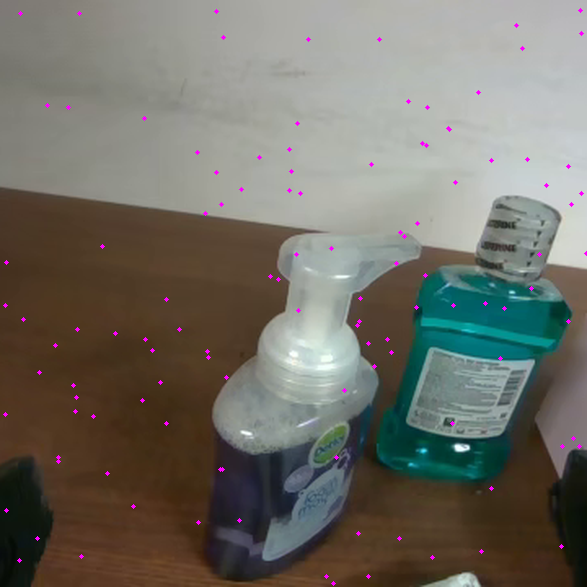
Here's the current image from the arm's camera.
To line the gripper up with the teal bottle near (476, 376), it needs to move 8.9 centimeters right.
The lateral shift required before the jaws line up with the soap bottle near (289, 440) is 0.6 centimeters left.
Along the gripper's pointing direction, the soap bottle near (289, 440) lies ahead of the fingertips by 8.8 centimeters.
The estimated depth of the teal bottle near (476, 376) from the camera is 27.6 centimeters.
